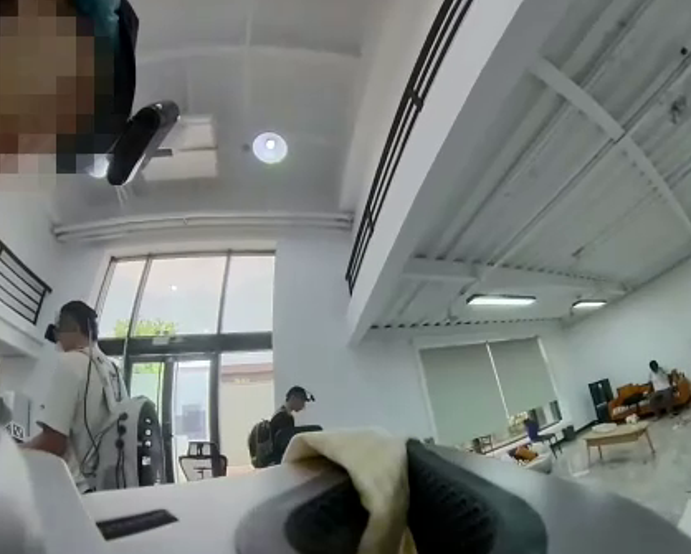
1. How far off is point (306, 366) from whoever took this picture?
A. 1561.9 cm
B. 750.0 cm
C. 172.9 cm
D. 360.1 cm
D.
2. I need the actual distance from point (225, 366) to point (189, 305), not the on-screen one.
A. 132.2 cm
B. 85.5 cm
A.
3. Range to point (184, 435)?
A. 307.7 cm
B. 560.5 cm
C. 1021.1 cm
A.
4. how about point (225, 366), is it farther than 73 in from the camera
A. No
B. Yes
B.
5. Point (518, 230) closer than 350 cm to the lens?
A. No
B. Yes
B.
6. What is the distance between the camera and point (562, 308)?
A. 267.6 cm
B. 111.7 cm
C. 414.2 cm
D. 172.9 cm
C.
